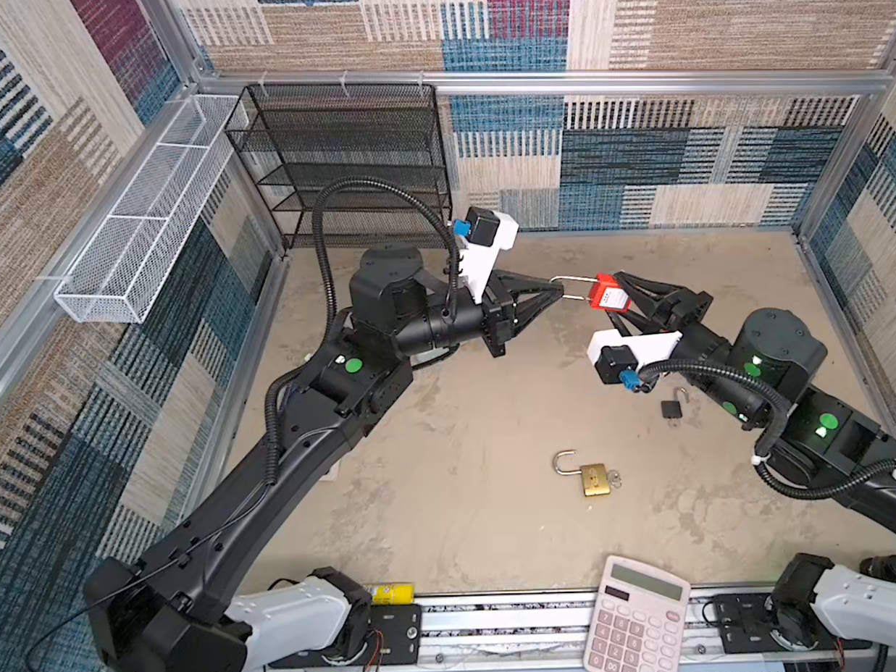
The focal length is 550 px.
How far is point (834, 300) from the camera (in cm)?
117.8
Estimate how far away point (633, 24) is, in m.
0.923
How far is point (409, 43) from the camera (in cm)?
93.1
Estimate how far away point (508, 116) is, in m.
1.057
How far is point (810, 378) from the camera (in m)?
0.460
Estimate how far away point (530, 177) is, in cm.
117.1
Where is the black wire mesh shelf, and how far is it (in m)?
(296, 137), 1.062 m
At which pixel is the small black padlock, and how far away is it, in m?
(675, 408), 0.953 m
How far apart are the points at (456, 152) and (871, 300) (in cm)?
86.4
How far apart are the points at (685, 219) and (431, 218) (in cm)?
88.4
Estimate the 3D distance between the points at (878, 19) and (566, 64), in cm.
52.9
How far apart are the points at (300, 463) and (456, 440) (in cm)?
49.2
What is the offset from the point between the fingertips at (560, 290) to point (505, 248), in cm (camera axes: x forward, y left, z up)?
-7.0, 6.1, 4.3
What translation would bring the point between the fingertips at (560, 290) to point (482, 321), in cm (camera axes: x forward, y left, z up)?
-5.1, 8.5, -3.3
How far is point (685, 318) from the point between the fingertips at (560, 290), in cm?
14.3
